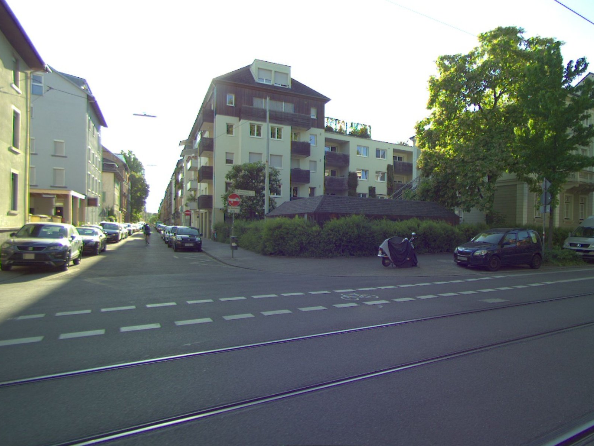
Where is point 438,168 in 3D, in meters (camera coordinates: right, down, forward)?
(8.50, -3.13, 21.42)

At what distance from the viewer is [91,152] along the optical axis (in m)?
43.8

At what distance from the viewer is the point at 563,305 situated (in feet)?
22.3

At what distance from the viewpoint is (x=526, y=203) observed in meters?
25.7

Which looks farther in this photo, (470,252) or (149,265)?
(470,252)

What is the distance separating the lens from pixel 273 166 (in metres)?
31.2

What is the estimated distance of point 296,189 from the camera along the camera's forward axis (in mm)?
39960

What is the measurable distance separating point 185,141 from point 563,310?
192 feet

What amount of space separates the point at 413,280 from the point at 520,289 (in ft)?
8.69

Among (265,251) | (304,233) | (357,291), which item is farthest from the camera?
(265,251)

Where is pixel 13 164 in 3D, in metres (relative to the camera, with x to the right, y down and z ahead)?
(-14.21, -2.84, 19.42)

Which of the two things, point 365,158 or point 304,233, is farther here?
point 365,158

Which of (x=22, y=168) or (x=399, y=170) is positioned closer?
(x=22, y=168)

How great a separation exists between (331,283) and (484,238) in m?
8.06

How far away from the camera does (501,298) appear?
7363 mm

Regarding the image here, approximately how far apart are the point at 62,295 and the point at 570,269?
15.7 m

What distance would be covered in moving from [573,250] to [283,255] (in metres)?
14.4

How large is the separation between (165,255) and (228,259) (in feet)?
11.2

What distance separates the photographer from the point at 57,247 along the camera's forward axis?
41.4 ft

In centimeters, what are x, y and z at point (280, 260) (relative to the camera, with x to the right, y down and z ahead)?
(-64, 146, 1488)

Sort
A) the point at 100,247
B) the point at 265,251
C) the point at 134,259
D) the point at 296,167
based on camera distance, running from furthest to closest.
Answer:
the point at 296,167, the point at 100,247, the point at 265,251, the point at 134,259

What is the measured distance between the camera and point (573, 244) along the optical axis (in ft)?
58.1

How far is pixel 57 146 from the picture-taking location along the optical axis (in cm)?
3789
